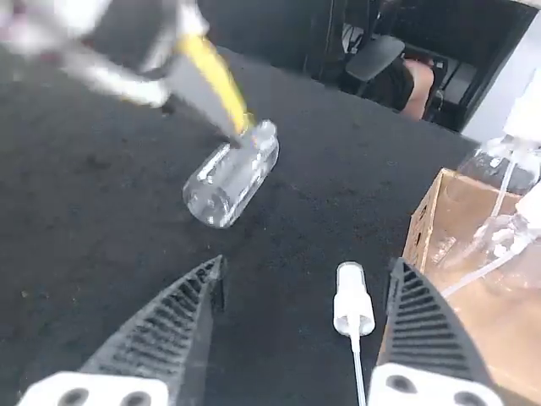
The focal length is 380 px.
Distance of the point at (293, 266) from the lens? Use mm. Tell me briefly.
Around 245mm.
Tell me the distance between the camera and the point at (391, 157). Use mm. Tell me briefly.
Estimated at 330mm.
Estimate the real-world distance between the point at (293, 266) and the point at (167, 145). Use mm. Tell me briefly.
About 142mm, straight-line.
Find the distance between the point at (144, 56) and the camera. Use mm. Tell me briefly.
Looks like 126mm.
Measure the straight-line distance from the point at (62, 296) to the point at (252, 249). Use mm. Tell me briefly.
About 112mm.
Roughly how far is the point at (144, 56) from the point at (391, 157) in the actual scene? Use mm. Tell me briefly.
Estimated: 253mm.
